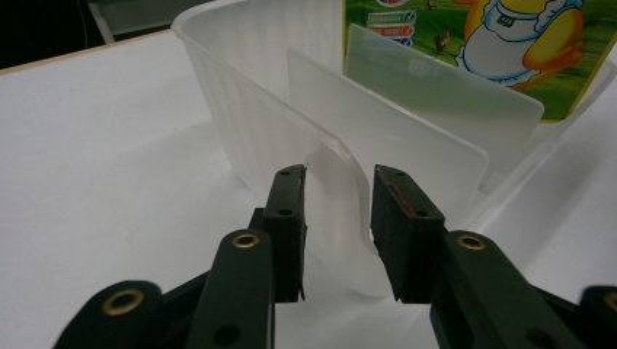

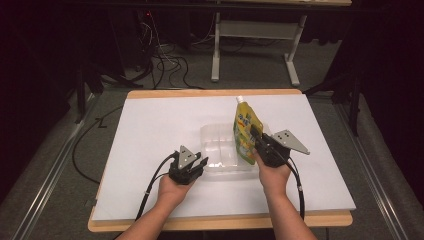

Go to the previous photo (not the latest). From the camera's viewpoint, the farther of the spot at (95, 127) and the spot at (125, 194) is the spot at (95, 127).
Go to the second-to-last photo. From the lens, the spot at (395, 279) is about 8.0 centimetres away.
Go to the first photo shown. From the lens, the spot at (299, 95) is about 20.0 centimetres away.
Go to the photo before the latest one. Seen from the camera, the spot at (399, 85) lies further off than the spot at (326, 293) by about 4.3 centimetres.
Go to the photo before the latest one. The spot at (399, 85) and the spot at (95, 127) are 22.2 centimetres apart.
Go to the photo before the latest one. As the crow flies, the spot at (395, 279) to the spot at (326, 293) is 7.5 centimetres.
